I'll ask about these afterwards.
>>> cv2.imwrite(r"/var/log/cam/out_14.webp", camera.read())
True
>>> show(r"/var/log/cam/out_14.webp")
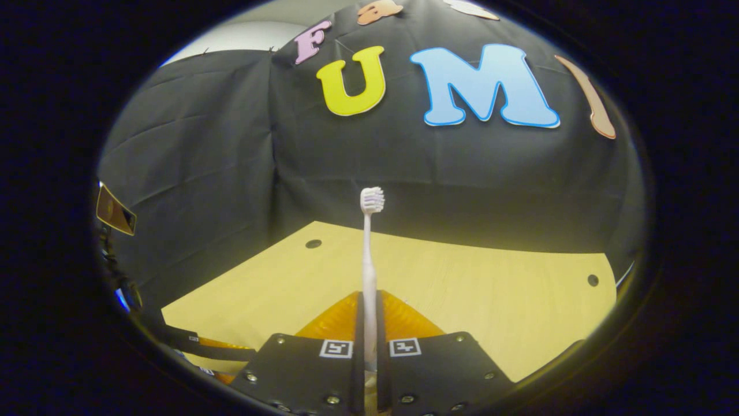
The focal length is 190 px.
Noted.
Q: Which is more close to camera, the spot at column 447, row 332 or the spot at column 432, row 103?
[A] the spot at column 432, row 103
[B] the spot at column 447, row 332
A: [B]
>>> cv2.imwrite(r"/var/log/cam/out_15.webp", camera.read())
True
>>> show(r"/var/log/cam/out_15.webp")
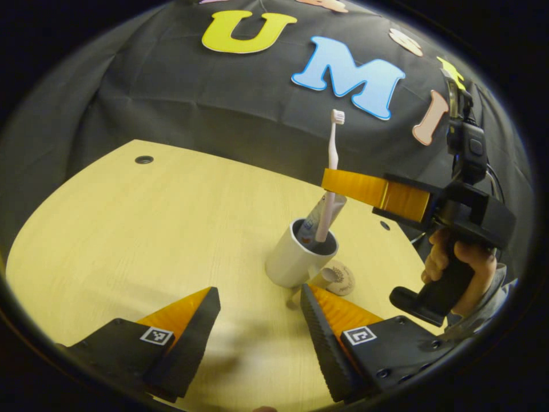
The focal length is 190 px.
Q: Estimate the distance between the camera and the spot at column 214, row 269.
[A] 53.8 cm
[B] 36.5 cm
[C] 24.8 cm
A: [C]
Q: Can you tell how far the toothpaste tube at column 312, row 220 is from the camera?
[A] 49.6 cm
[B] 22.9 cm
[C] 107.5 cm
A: [B]
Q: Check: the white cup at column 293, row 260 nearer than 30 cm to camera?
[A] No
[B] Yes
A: [B]
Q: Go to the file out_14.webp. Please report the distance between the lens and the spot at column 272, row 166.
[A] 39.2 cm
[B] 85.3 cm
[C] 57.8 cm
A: [B]
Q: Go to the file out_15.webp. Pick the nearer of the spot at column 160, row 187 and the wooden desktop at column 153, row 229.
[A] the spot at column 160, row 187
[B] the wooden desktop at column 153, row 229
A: [B]
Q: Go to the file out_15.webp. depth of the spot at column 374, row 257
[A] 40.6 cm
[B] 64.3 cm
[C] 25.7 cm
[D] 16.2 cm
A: [A]
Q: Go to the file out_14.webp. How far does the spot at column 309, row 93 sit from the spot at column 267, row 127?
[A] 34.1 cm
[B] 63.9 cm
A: [A]
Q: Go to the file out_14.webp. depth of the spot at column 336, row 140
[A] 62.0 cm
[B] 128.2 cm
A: [A]
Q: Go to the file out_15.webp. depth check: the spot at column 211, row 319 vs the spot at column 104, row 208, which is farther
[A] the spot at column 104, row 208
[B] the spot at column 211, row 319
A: [A]
